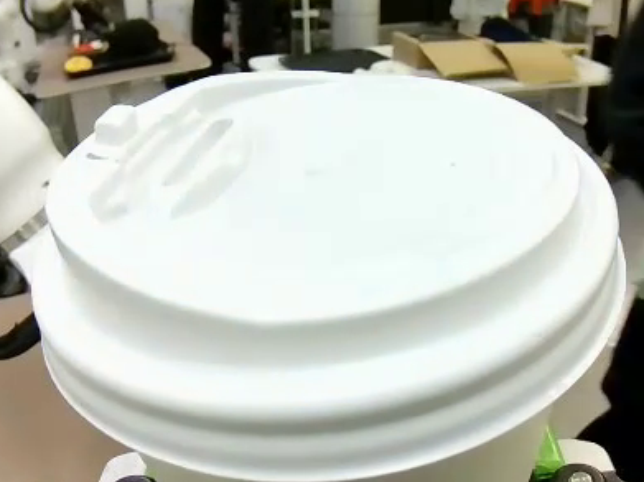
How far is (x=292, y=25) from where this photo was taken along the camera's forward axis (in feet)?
15.342

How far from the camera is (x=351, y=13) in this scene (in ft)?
14.897

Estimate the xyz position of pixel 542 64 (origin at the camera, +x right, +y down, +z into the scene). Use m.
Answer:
(0.673, -0.540, 1.696)

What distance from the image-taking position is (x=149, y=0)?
5.453 metres

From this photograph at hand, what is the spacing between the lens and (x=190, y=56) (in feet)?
6.396

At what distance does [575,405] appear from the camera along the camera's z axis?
1.665 meters

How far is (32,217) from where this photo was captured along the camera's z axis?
39.3cm

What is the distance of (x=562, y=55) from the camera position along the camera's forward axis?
1.739m

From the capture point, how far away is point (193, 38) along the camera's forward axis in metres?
4.457

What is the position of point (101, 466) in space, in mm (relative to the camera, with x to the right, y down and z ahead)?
(-227, 230, 557)

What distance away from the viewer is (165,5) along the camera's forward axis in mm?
5479

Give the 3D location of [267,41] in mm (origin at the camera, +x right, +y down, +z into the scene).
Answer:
(-393, -1431, 4141)

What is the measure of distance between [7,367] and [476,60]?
1486 millimetres
